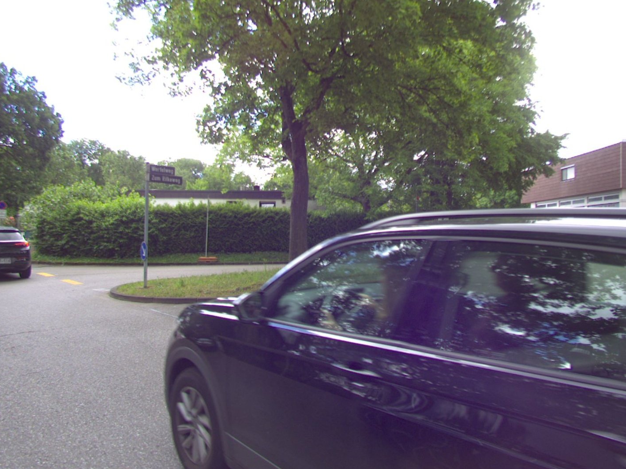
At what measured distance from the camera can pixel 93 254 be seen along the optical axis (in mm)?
20493

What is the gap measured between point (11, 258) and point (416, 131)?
13.3 meters

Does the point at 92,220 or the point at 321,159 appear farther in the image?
the point at 92,220

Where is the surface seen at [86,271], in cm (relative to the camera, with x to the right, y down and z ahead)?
(-845, 135, 1647)

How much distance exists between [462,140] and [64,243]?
17.8m

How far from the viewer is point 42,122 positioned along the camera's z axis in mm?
43074

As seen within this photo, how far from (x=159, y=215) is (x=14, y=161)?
141ft

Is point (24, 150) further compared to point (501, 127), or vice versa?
point (24, 150)

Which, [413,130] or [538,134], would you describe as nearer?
[413,130]

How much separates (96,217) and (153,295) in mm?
12990

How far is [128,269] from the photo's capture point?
58.5ft

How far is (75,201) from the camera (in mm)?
21568

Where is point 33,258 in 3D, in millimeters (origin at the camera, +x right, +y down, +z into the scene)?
(-8203, 677, 12925)

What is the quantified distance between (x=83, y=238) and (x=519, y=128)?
2265 cm

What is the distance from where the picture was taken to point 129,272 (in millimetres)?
16081

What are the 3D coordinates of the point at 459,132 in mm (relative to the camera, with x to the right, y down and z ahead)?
(4324, -2911, 12887)

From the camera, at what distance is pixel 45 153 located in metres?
45.6

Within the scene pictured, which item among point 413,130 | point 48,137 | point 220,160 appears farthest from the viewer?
point 48,137

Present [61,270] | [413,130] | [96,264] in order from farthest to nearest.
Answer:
[96,264]
[61,270]
[413,130]

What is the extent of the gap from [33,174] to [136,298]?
132 feet

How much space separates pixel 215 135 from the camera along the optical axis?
16497 millimetres

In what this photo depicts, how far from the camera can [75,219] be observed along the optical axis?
2042cm

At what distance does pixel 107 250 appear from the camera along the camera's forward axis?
66.3ft
